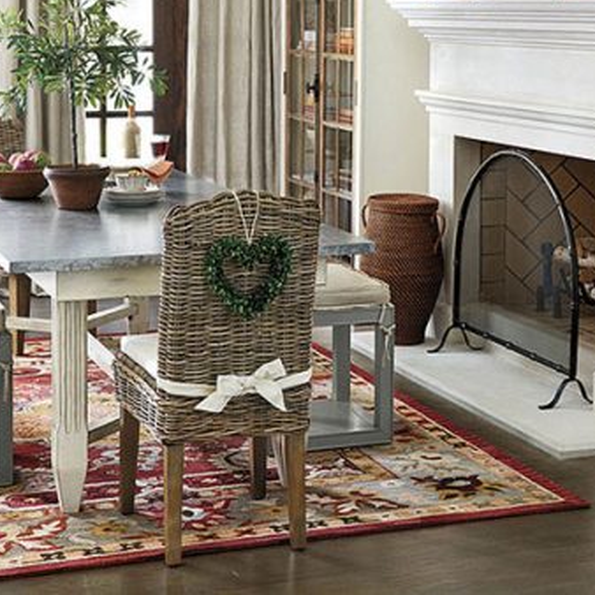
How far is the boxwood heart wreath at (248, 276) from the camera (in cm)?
386.3
